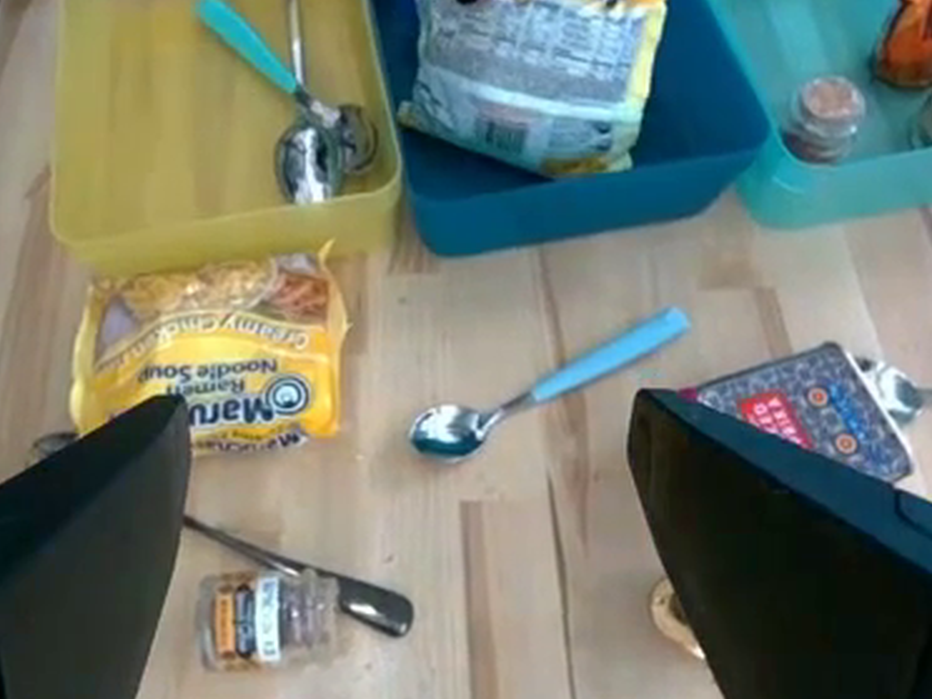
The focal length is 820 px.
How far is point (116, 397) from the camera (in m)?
0.391
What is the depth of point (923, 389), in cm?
39.9
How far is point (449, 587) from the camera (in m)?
0.379
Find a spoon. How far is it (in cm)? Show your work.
Location: (452, 427)
Opposite edges: (415, 449), (682, 316)
Apparent size = √((682 − 415)² + (449 − 316)²) = 298 px
Real size ≈ 15.2 cm
Distance from the camera = focal length × real size ÷ apparent size = 820 × 15.2 ÷ 298 = 41.8 cm
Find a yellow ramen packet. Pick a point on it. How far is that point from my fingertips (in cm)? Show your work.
Where the fingertips would meet: at (432, 436), depth ≈ 10.9 cm
Yellow ramen packet: at (219, 331), depth ≈ 40.5 cm
Forward = object depth − fingertip depth = 40.5 − 10.9 = 29.6 cm
Right of the fingertips ≈ -7.7 cm
Down from the fingertips ≈ -0.1 cm
Distance = √(forward² + right² + down²) = √(29.6² + (-7.7)² + (-0.1)²) = 30.6 cm
